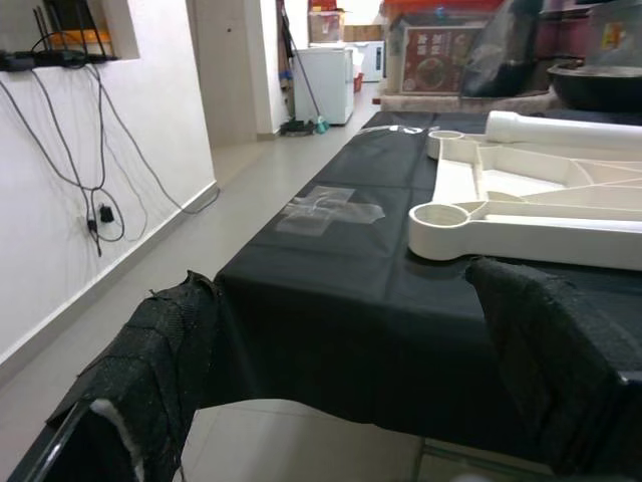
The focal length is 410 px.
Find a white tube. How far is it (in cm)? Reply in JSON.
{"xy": [507, 128], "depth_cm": 58.8}
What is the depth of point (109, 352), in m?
0.069
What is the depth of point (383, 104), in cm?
130.1
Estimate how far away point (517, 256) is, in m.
0.360
